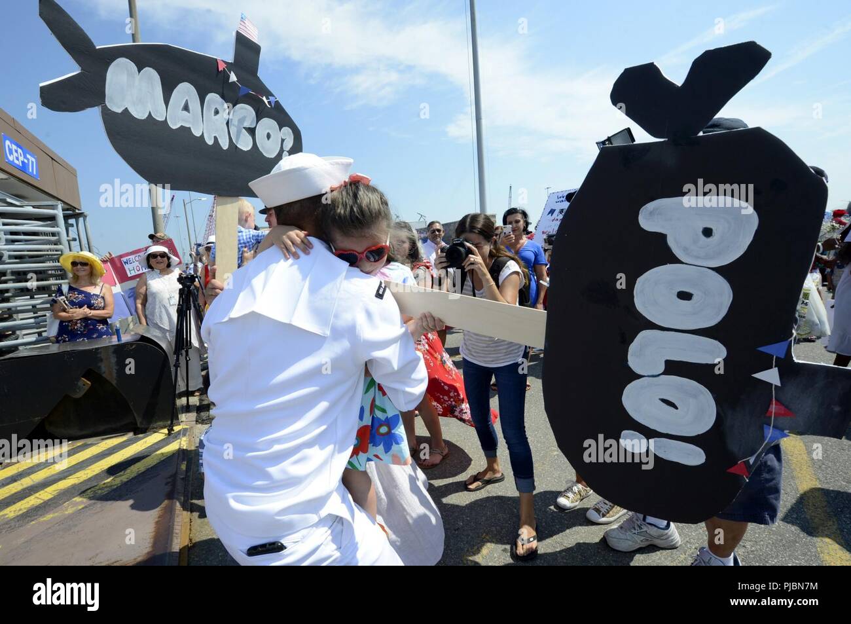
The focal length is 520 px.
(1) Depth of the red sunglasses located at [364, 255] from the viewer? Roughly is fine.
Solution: about 1.30 meters
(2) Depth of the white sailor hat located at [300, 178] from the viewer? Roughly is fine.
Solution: about 1.29 meters
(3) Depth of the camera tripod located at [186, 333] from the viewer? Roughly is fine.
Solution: about 3.81 meters
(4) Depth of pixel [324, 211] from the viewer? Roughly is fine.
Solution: about 1.29 meters
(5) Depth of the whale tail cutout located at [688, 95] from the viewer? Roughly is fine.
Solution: about 1.13 meters
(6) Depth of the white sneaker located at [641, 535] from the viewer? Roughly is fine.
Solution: about 2.12 meters
